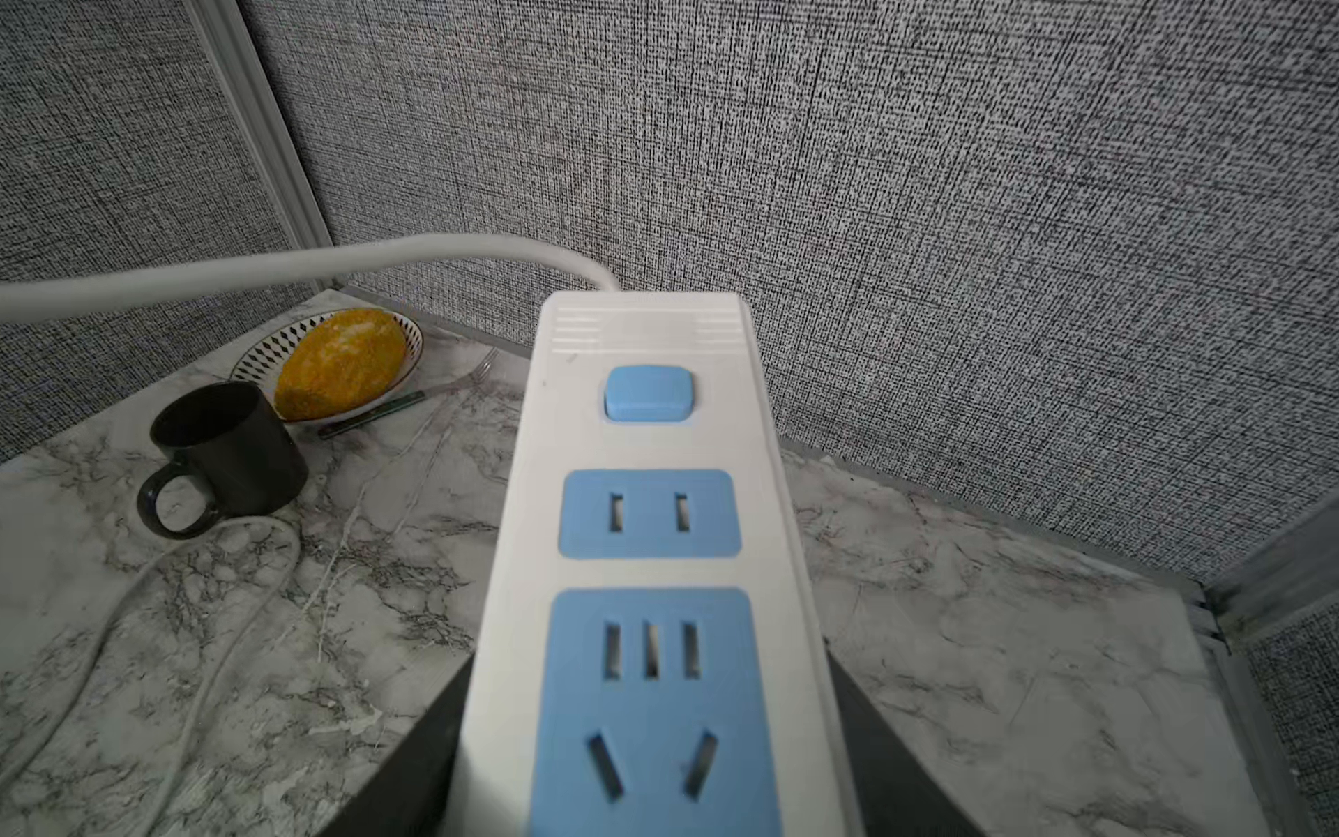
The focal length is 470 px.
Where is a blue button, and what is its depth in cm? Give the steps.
Pixel: (648, 393)
Edge pixels: (605, 393), (692, 393)
Size in pixels = 692 - 605 = 87 px
Physical size ≈ 2.1 cm
Distance from the camera = focal length × physical size / size in pixels = 470 × 2.1 / 87 = 11.3 cm
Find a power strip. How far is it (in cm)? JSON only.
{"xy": [653, 704], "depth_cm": 7.8}
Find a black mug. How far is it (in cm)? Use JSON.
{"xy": [216, 416], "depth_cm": 45.8}
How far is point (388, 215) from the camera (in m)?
0.66
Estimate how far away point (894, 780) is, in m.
0.07
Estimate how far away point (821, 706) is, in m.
0.08
